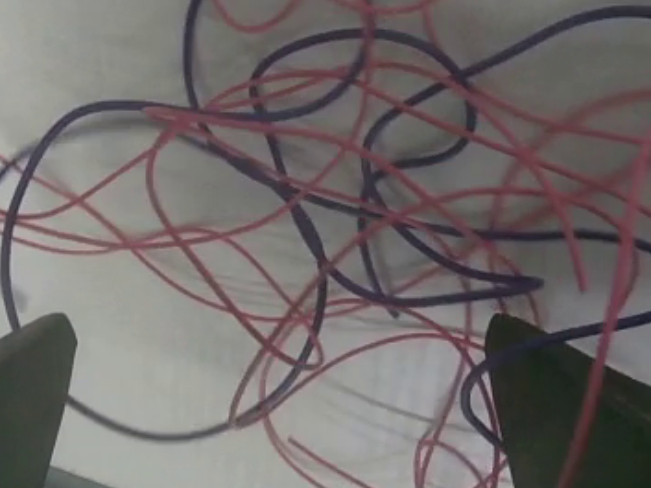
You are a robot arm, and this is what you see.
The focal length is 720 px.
> quick q: the point at (113, 131) under 70 mm from the cam? Answer yes or no.
No
> What's the depth to the point at (434, 332)? Answer in millimeters. A rough figure will do. Just the number.
172
> Tell me: the point at (233, 391) or the point at (592, 417), which is nearer the camera?
point at (592, 417)
> Out of the point at (504, 63) and the point at (246, 413), which one is the farther away?
point at (246, 413)
